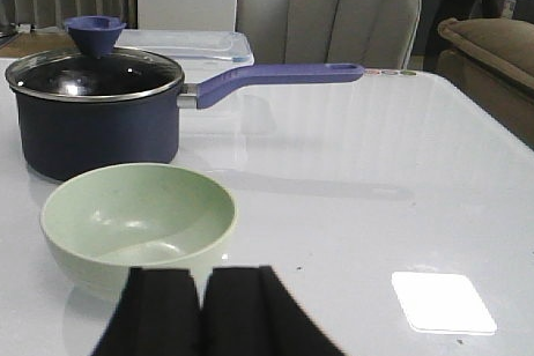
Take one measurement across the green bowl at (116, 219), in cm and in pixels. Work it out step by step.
True size ~ 13.0 cm
Edge pixels: (47, 243), (236, 212)
Size in pixels = sqrt((236 - 47)**2 + (243 - 212)**2) = 192 px
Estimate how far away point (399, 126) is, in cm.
70.0
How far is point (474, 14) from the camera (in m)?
1.895
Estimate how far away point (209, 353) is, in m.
0.089
